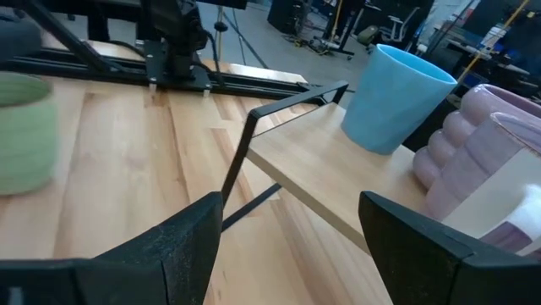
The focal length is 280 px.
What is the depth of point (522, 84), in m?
2.324
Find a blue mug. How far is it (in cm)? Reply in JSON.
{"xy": [404, 85], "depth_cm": 26.2}
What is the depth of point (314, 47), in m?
4.351
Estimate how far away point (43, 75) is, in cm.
46.6
